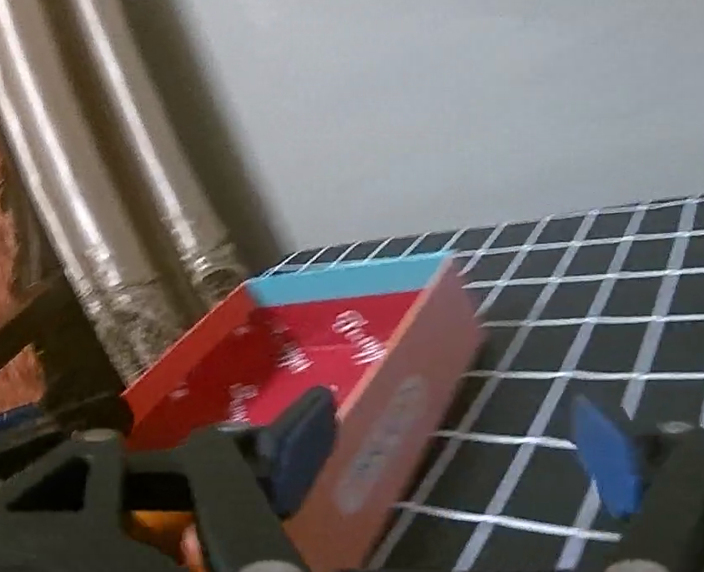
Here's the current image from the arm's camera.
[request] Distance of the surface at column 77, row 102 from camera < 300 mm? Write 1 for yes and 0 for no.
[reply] 0
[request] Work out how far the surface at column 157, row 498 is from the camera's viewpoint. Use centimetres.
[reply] 9.1 cm.
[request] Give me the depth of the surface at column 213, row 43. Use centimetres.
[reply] 63.2 cm.
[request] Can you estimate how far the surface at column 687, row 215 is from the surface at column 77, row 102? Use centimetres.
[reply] 61.5 cm.
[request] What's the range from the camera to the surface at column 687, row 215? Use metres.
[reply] 0.371 m.
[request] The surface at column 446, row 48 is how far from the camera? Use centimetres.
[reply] 48.2 cm.
